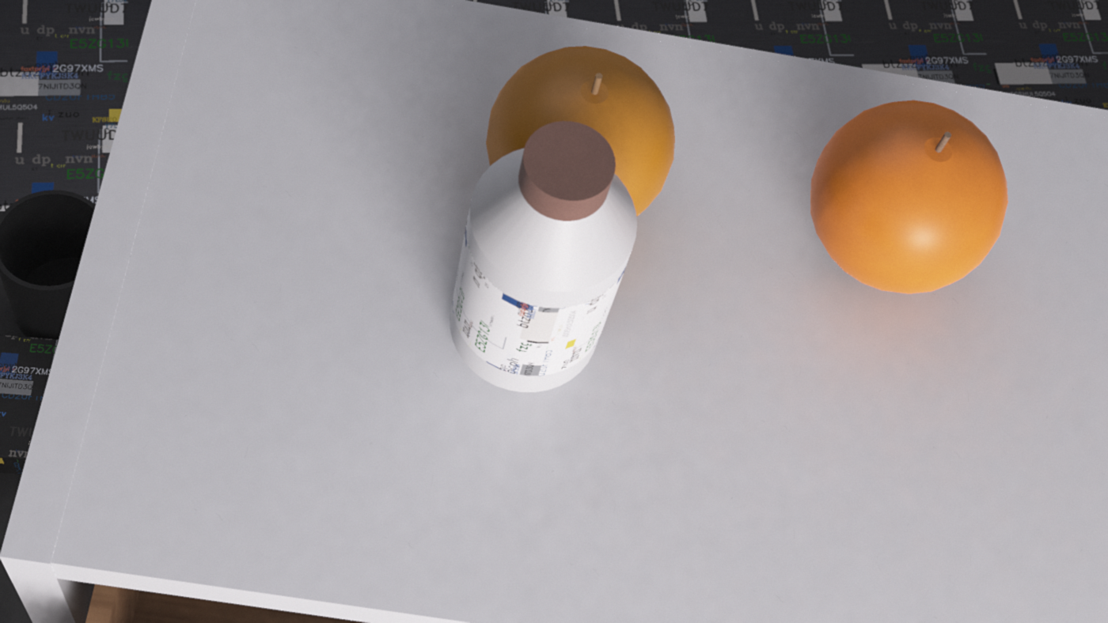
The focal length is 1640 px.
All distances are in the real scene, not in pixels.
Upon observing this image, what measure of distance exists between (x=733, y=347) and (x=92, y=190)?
1448 mm

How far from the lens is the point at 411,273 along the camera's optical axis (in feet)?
2.078

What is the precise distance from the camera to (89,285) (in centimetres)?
61.2

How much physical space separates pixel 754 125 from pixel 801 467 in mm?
153

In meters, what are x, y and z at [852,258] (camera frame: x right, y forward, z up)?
(0.113, 0.624, 0.020)

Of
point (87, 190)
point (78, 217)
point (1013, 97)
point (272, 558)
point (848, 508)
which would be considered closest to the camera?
point (272, 558)

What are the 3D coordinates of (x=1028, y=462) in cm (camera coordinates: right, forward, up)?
(18.3, 63.4, -5.8)

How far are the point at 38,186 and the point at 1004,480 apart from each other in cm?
153.2

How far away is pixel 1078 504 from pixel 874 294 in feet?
0.368

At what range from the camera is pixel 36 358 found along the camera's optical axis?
1061 millimetres

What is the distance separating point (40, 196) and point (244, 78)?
17.21 inches

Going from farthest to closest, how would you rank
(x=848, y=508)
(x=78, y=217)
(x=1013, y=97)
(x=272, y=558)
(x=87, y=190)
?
(x=87, y=190) → (x=78, y=217) → (x=1013, y=97) → (x=848, y=508) → (x=272, y=558)

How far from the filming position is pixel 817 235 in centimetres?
66.7

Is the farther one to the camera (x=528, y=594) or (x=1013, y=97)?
(x=1013, y=97)

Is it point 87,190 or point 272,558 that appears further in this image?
point 87,190

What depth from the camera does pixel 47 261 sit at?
3.676ft

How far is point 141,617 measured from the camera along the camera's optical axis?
0.646 meters

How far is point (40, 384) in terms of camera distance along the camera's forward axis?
1054mm

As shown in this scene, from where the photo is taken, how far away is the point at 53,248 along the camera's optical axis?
111.0 centimetres

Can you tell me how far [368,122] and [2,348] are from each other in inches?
19.64

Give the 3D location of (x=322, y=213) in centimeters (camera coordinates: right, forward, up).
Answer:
(-9.0, 64.0, 3.8)

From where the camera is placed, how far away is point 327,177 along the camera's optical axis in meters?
0.647
